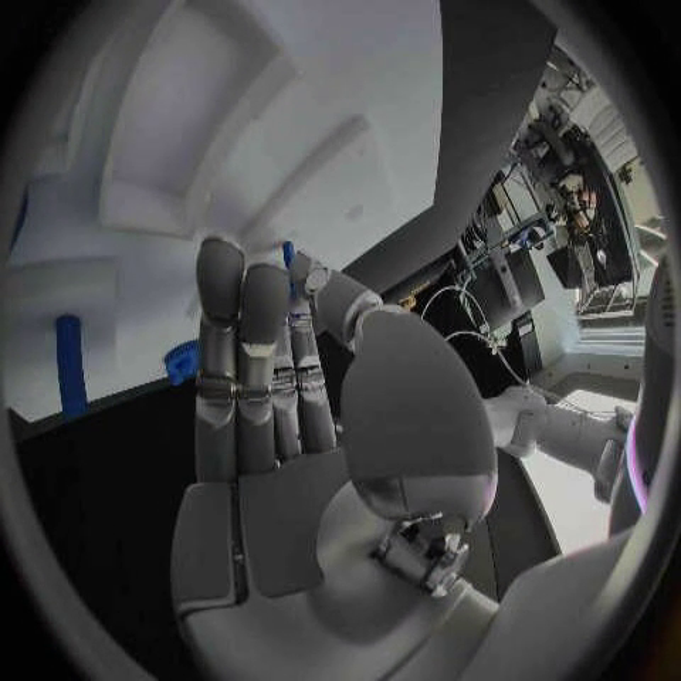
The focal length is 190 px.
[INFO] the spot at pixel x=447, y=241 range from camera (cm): 41
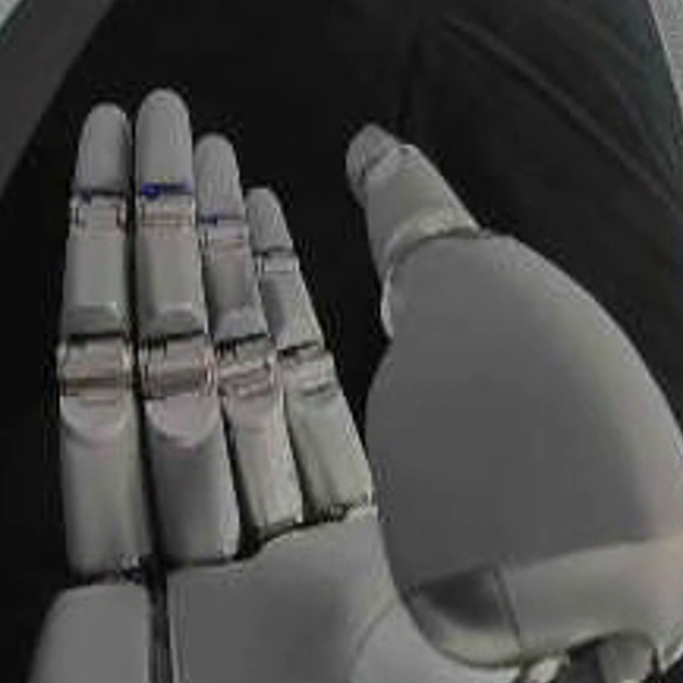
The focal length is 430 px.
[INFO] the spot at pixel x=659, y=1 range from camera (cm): 170
